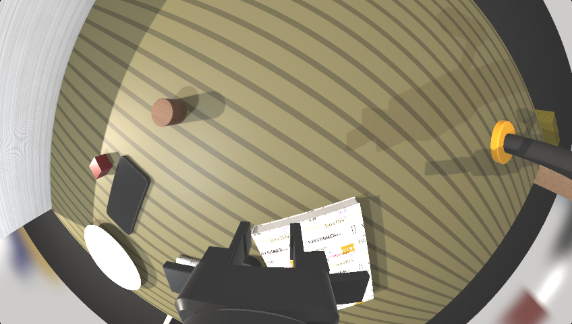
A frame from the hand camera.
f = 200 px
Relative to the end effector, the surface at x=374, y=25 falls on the right.
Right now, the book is 15.2 centimeters from the gripper tips.
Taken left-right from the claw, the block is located 31.1 centimeters to the left.
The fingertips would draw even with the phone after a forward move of 13.6 centimeters.
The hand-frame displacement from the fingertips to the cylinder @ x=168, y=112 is 13.4 centimeters to the left, 9.8 centimeters up and 9.6 centimeters forward.
